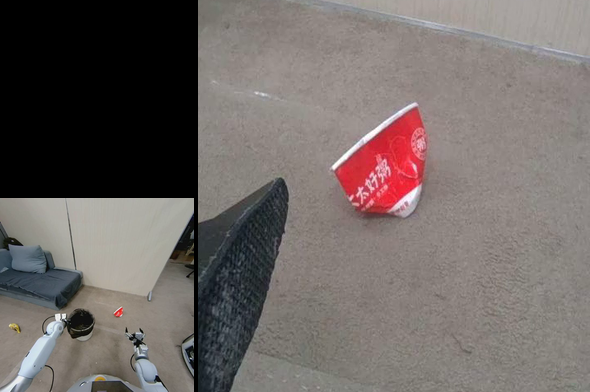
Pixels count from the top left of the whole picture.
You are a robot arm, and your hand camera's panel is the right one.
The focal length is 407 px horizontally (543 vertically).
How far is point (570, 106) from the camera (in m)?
0.841
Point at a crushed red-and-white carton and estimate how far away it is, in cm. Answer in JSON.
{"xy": [386, 167], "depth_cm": 57.6}
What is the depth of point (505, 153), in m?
0.698
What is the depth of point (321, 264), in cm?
51.0
